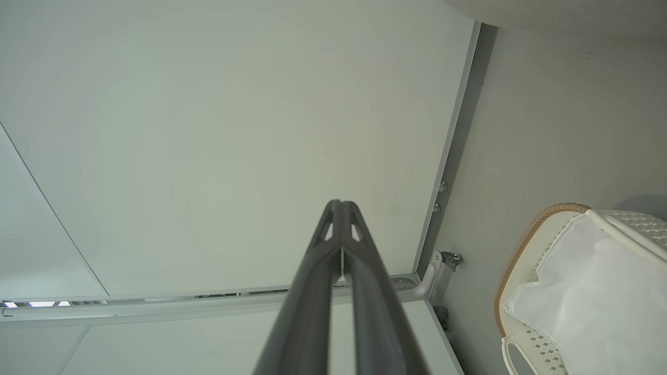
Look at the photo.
Point (x=435, y=219) appears at a camera distance of 96.5cm.
Comparing point (x=131, y=205) with point (x=246, y=84), the nearer to the camera is point (x=246, y=84).
Along the camera's viewing axis, point (x=77, y=249) is 76.0cm out.
The range from the camera to point (x=322, y=129) is 69.0cm.
From the viewpoint of this photo, point (x=415, y=168) is 77.5cm away.
Seen from the camera, point (x=155, y=305) lies at a depth of 83.5cm.
